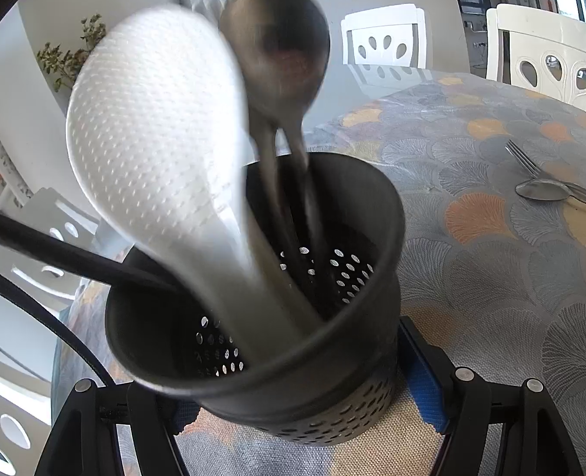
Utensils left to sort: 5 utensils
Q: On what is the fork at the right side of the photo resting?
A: The fork is resting on the patterned tablecloth.
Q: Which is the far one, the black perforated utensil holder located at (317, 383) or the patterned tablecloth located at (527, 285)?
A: The patterned tablecloth
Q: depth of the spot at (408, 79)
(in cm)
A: 39.7 cm
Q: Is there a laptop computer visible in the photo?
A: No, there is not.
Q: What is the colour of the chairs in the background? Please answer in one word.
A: White
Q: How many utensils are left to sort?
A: 5 utensils
